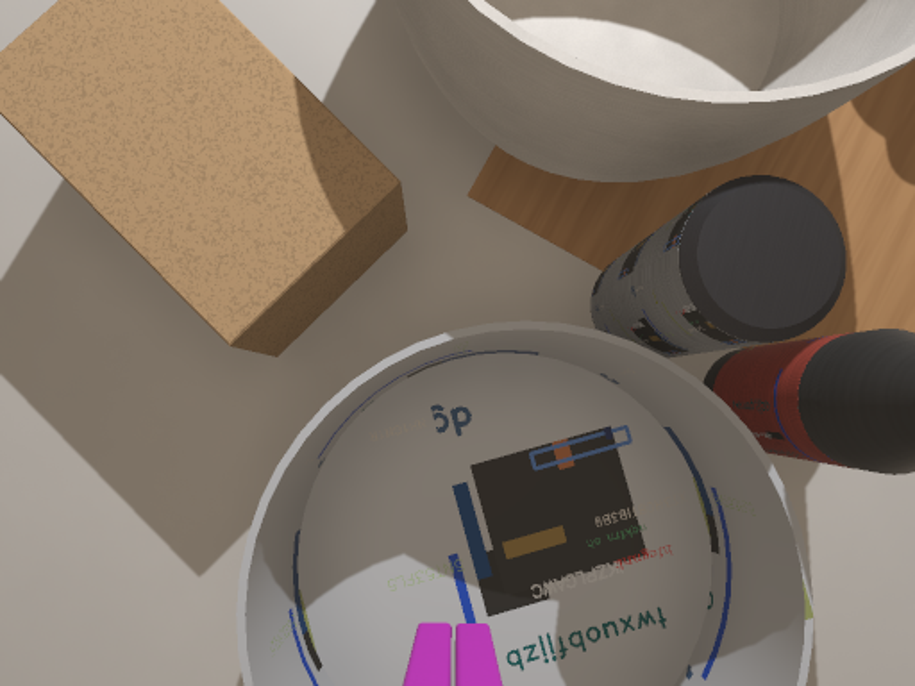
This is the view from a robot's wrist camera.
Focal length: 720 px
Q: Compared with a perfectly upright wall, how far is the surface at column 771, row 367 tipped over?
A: 0 deg.
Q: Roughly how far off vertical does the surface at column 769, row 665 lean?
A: 1 deg.
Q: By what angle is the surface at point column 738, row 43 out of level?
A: 0 deg.
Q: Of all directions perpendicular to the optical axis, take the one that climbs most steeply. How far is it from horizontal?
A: 4 deg.
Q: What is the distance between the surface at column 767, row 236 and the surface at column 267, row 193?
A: 17.3 centimeters.
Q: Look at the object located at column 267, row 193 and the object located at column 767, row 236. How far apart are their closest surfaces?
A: 9.4 centimeters.
